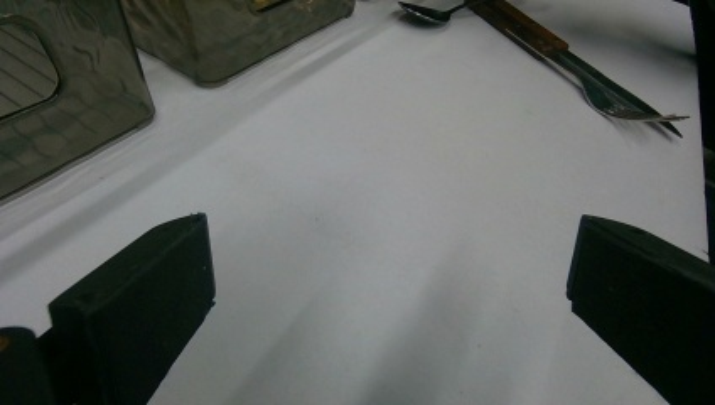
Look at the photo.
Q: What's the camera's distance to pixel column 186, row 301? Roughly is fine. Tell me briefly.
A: Roughly 77mm.
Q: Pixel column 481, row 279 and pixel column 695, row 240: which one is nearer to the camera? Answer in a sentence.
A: Pixel column 481, row 279 sits closer.
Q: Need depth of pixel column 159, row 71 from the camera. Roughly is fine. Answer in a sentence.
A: That's 206mm.
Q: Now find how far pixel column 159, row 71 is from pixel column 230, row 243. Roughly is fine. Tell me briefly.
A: Looks like 125mm.
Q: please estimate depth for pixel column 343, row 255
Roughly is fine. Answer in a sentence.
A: It's 149mm away.
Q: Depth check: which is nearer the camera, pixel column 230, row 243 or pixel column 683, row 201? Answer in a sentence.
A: Pretty sure it's pixel column 230, row 243.
